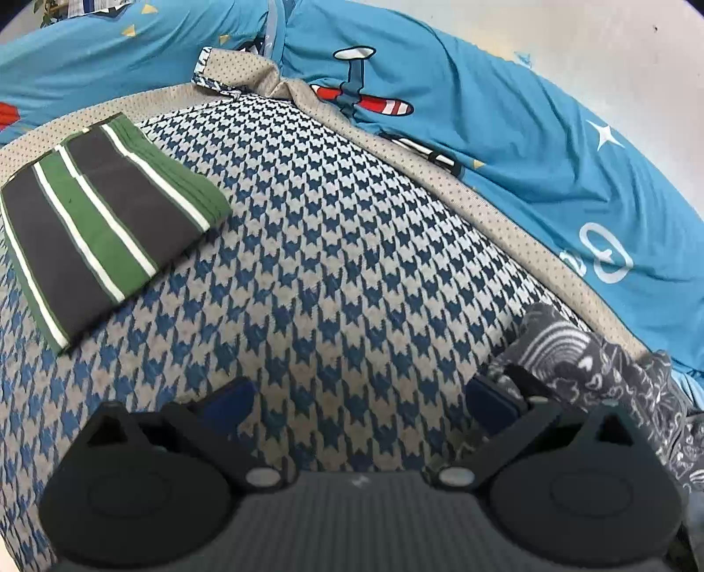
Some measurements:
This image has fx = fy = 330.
lens-to-point (214,215) distance	209 millimetres
the houndstooth mat at (334,246) z-depth	254 millimetres
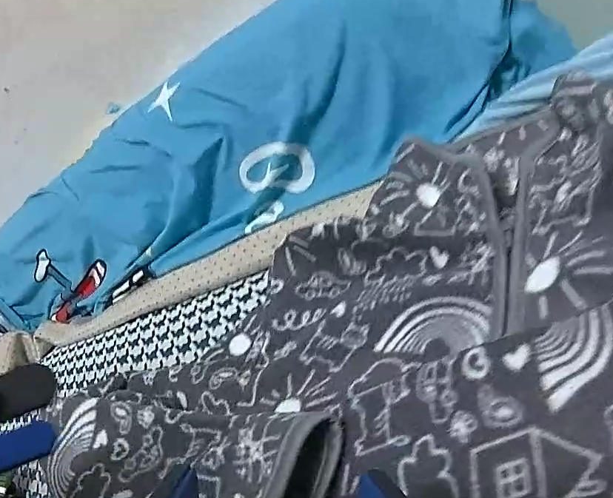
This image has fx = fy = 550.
lens-to-point (162,101) distance	489 millimetres
the sleeve cuff at (292,496) z-depth	218 millimetres
